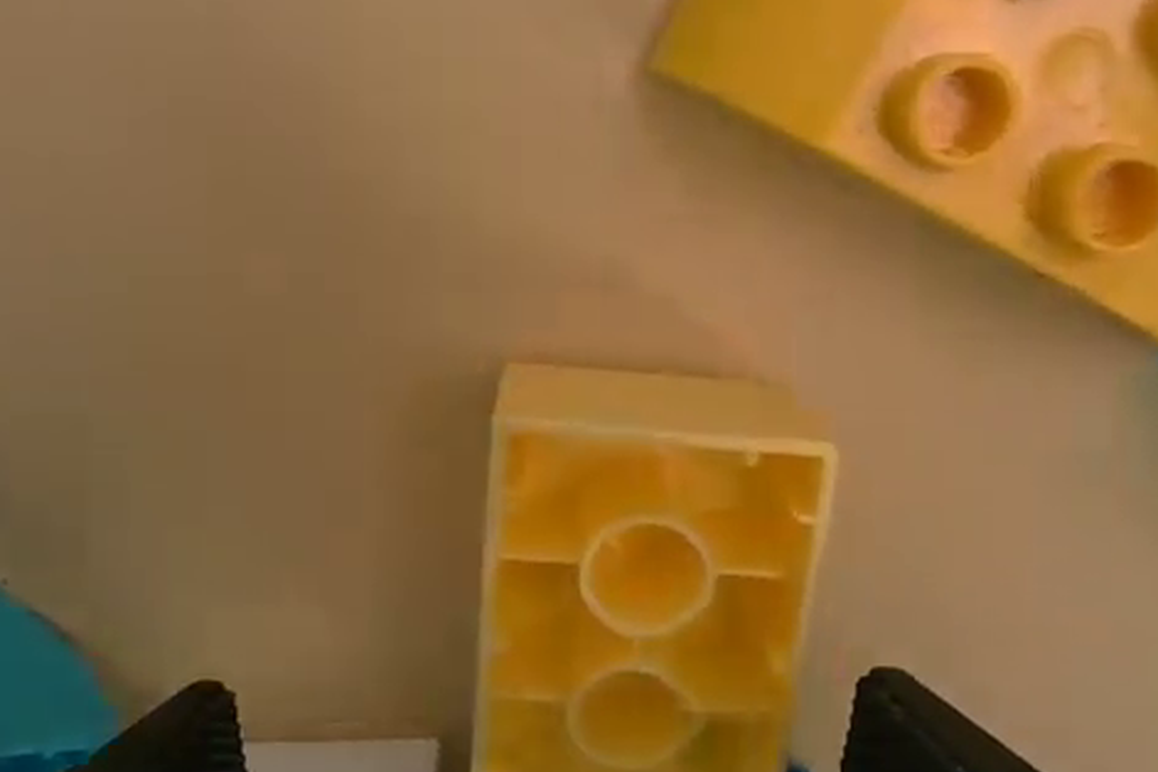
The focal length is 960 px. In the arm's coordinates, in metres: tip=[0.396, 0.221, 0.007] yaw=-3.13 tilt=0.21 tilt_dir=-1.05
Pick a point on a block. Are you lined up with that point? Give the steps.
Block: at (660, 505)
Going straight down, the gripper lands at: (553, 692)
Error right in the picture ≈ 0.010 m
Error up in the picture ≈ 0.021 m
Picture right, in the arm's axes = (cos(yaw), sin(yaw)) = (cos(-3.13), sin(-3.13)) = (-1.000, -0.012)
Picture up, in the arm's axes = (-sin(yaw), cos(yaw)) = (0.012, -1.000)
Move = error right × picture right + error up × picture up = 0.010 × (-1.000, -0.012) + 0.021 × (0.012, -1.000) = (-0.010, -0.021) m
Target = tip + move = (0.396, 0.221) + (-0.010, -0.021) = (0.386, 0.200) m
Length of the move = √((-0.010)² + (-0.021)²) = 0.023 m
Lined up (within 0.02 m)? 0.023 ≥ 0.02, so no
